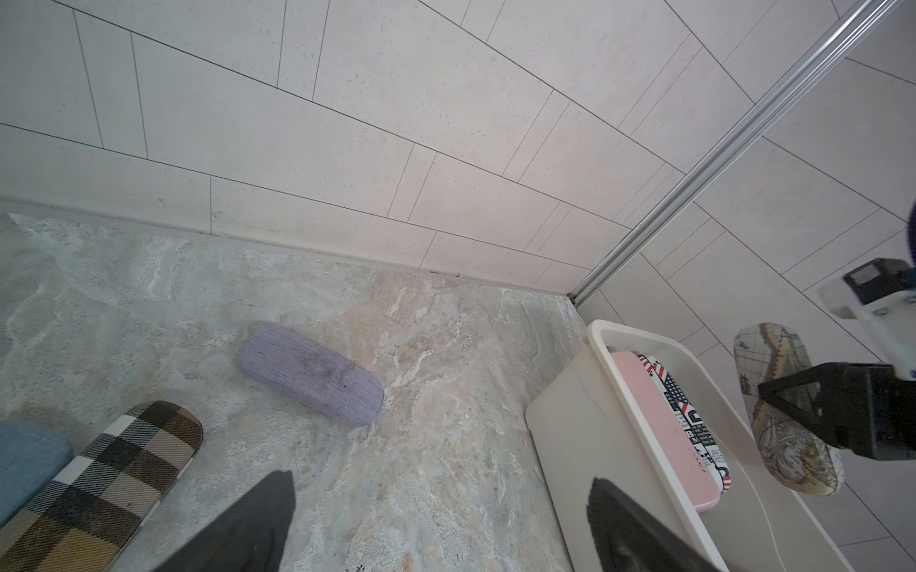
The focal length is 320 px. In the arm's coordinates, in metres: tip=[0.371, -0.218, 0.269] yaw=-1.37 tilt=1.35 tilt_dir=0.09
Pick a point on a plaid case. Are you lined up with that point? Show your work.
Plaid case: pixel (104, 490)
Where the gripper would land if it went straight down: below the image
Error right in the image ≈ -0.148 m
Error up in the image ≈ 0.043 m
Image right, in the arm's axes = (cos(yaw), sin(yaw)) = (cos(-1.37), sin(-1.37)) = (0.199, -0.980)
Image up, in the arm's axes = (-sin(yaw), cos(yaw)) = (0.980, 0.199)
Move = error right × image right + error up × image up = -0.148 × (0.199, -0.980) + 0.043 × (0.980, 0.199) = (0.013, 0.154) m
New position = tip + move = (0.371, -0.218) + (0.013, 0.154) = (0.384, -0.064) m
Length of the move = √(0.013² + 0.154²) = 0.155 m
Lined up (within 0.02 m)? 0.155 ≥ 0.02, so no
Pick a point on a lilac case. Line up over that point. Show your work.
Lilac case: pixel (309, 381)
Where the gripper would land if it went straight down: below the image
Error right in the image ≈ -0.046 m
Error up in the image ≈ 0.158 m
Image right, in the arm's axes = (cos(yaw), sin(yaw)) = (cos(-1.37), sin(-1.37)) = (0.199, -0.980)
Image up, in the arm's axes = (-sin(yaw), cos(yaw)) = (0.980, 0.199)
Move = error right × image right + error up × image up = -0.046 × (0.199, -0.980) + 0.158 × (0.980, 0.199) = (0.146, 0.077) m
New position = tip + move = (0.371, -0.218) + (0.146, 0.077) = (0.517, -0.141) m
Length of the move = √(0.146² + 0.077²) = 0.165 m
Already lined up (within 0.02 m)? 0.165 ≥ 0.02, so no
